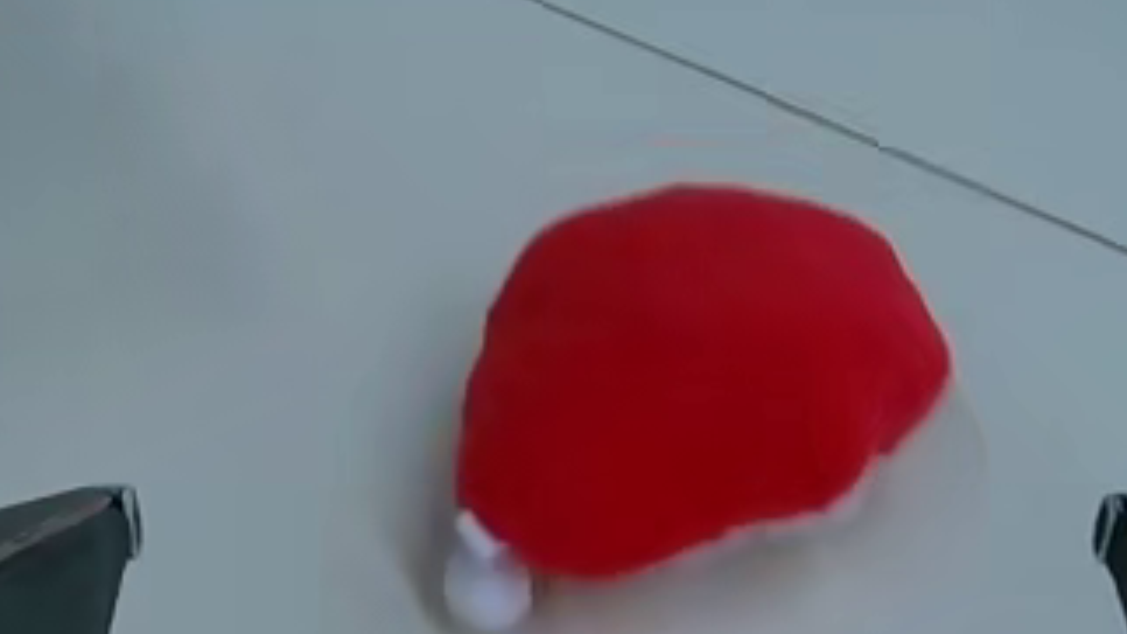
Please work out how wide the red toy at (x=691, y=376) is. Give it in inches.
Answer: 1.9 in
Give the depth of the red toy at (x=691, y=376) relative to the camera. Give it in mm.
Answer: 174 mm
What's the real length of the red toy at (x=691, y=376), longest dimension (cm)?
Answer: 6.9 cm
